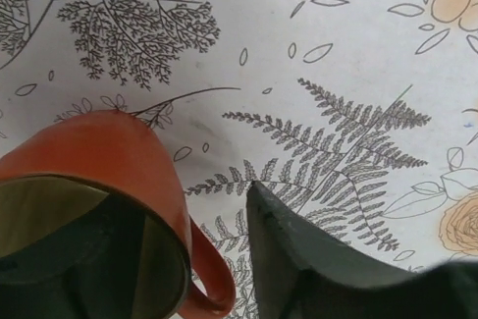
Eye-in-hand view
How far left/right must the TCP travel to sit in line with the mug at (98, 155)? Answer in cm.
2.3 cm to the left, roughly.
